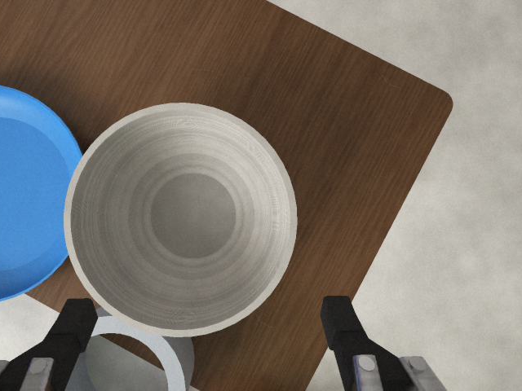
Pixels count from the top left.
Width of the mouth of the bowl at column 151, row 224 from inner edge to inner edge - 13.2 centimetres
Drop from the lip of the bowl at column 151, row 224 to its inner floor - 6.4 centimetres
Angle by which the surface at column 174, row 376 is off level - 0 deg
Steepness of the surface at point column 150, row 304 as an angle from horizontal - 75 deg
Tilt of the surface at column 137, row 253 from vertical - 43 deg
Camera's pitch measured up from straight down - 4 deg
